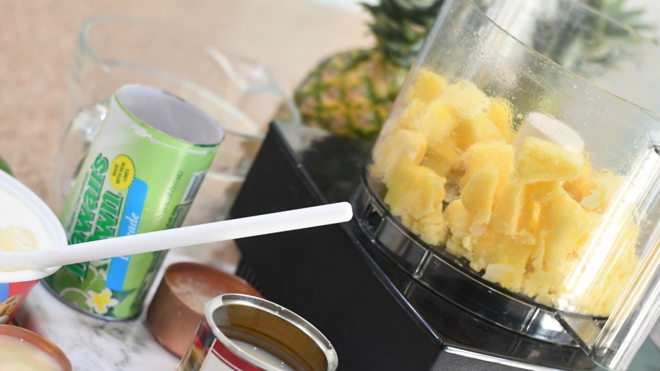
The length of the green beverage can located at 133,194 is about 5.1 inches.
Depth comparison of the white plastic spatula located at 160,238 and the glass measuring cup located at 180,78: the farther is the glass measuring cup.
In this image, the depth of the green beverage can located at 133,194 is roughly 26.5 inches.
